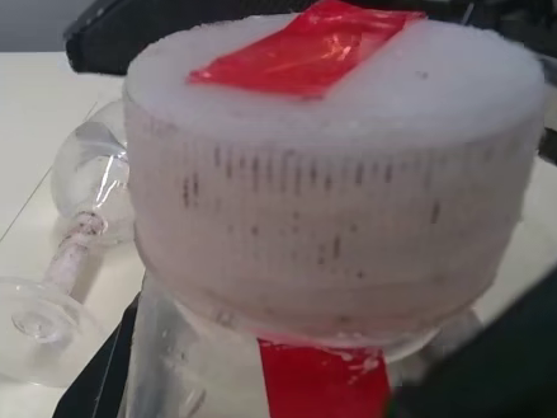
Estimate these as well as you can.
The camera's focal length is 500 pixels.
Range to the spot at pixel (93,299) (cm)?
26.7 centimetres.
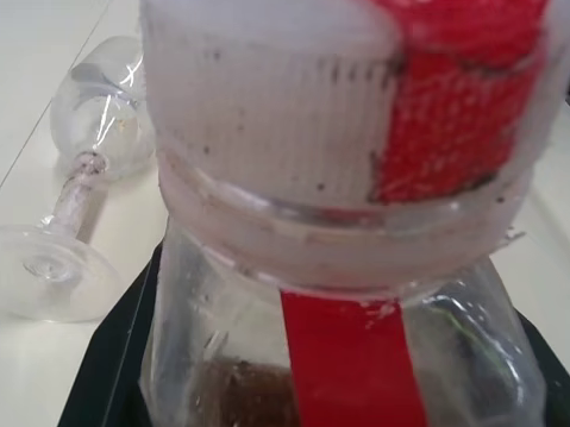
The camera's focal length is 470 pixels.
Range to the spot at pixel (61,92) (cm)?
27.6 centimetres.
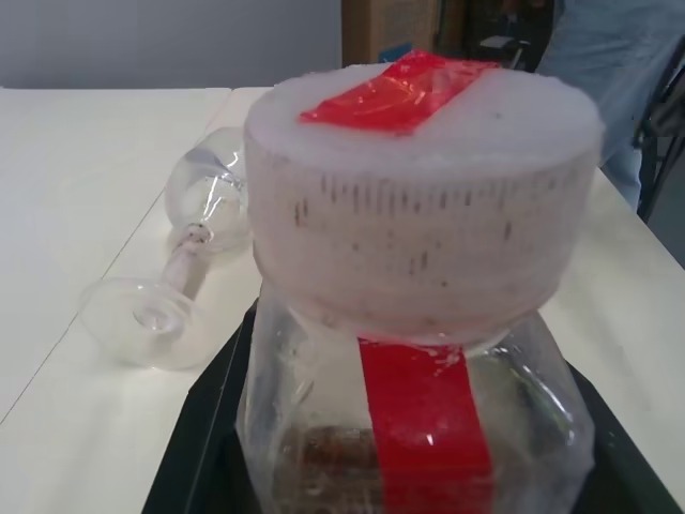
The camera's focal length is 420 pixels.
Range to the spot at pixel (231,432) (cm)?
6.2 centimetres.
